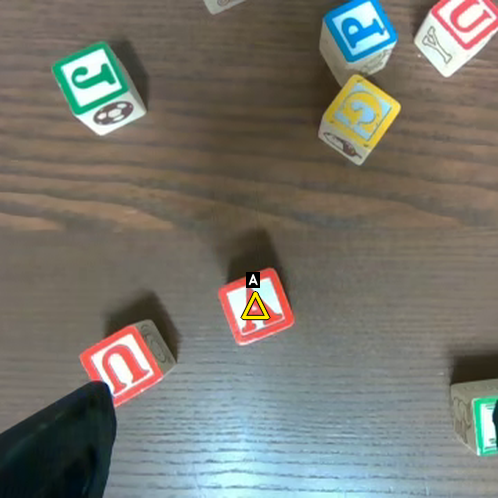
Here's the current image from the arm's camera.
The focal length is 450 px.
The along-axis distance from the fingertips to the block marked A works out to 4.5 inches.
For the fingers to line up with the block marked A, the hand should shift 0.9 inches to the left.
